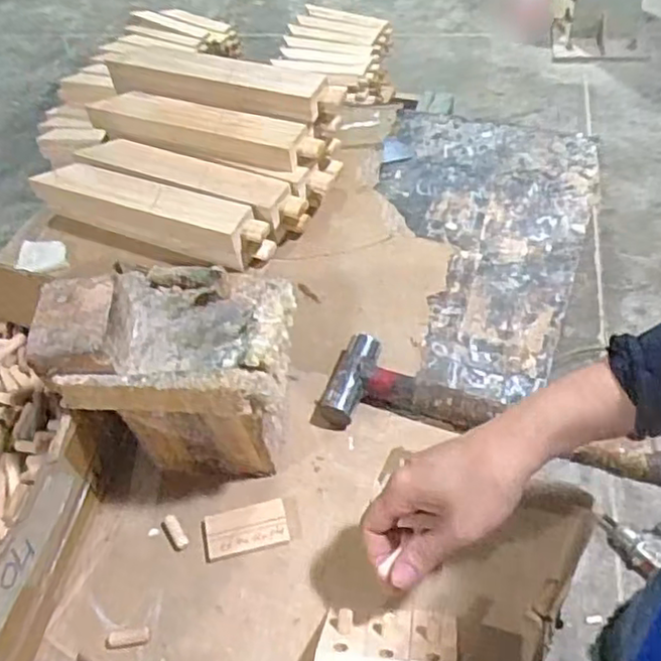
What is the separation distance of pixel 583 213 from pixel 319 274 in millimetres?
296

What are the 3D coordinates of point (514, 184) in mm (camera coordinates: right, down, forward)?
(211, -167, 774)

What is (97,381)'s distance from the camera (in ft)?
1.496

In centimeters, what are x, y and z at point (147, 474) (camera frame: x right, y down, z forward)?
(-15.7, 12.4, 58.1)

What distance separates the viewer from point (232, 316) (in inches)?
19.87

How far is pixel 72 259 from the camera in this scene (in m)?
0.774

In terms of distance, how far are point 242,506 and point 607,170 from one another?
185.4 centimetres

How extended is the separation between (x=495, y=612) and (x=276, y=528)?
0.579 ft

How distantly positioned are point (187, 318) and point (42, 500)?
0.531 feet

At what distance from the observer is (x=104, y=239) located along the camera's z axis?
31.13 inches

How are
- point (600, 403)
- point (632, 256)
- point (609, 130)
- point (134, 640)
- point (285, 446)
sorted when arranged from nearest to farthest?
point (600, 403) < point (134, 640) < point (285, 446) < point (632, 256) < point (609, 130)

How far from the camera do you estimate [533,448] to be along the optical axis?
38.6 cm

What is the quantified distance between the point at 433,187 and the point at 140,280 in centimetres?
38.8

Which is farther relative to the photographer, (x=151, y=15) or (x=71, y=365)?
(x=151, y=15)

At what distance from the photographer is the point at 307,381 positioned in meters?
0.636

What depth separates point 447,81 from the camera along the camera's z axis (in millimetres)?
2516

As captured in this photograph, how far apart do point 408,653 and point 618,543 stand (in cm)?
103.1

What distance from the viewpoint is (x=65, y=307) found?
1.538 ft

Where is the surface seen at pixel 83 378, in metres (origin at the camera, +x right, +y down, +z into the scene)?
(-0.167, 0.032, 0.457)

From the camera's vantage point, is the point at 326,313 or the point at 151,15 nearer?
the point at 326,313

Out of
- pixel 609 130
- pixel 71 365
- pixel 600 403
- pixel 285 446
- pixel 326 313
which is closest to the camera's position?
pixel 600 403

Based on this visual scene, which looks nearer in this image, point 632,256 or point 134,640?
point 134,640

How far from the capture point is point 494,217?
74.5 cm
